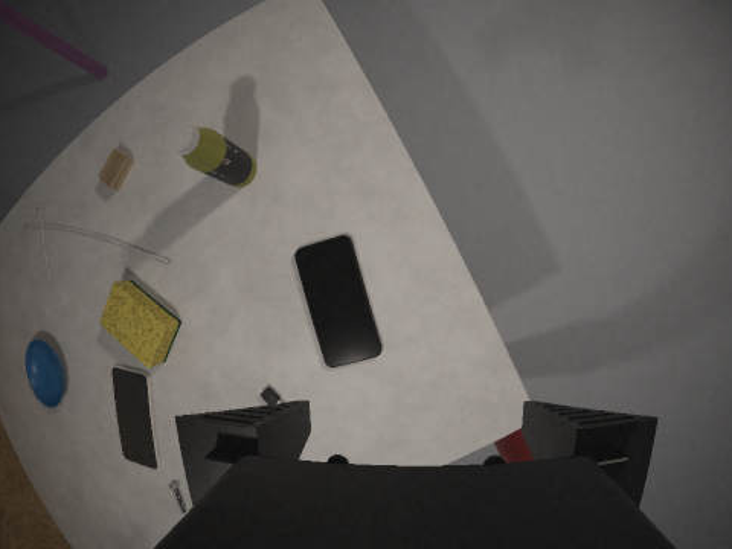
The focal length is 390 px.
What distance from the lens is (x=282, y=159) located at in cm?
44.2

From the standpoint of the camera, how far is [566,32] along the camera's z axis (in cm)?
108.5

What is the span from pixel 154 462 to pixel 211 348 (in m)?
0.217

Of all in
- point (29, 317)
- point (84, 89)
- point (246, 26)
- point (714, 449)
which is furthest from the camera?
point (84, 89)

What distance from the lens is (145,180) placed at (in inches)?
18.37

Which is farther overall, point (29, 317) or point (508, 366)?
point (29, 317)

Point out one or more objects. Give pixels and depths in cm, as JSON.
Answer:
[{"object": "phone", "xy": [337, 301], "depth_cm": 42.9}, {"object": "bowl", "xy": [44, 372], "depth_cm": 49.9}, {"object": "bottle", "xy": [211, 154], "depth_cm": 34.3}, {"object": "sponge", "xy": [139, 322], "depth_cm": 42.7}, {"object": "block", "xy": [116, 170], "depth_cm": 45.0}, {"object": "USB stick", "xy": [270, 397], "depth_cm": 43.9}]

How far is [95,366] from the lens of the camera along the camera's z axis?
19.09 inches

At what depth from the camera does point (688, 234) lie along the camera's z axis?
41.18 inches

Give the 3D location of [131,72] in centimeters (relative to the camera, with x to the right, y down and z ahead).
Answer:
(-102.2, -84.3, 129.2)

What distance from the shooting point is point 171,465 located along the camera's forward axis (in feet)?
1.550

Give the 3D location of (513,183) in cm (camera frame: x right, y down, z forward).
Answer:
(45.6, -28.7, 112.7)

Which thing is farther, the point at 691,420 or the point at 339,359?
the point at 691,420

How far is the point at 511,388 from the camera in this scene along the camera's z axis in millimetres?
415

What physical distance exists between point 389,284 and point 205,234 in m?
0.238

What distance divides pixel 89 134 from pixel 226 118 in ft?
0.870

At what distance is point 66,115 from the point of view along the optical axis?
1343 millimetres

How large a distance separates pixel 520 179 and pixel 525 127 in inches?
7.12
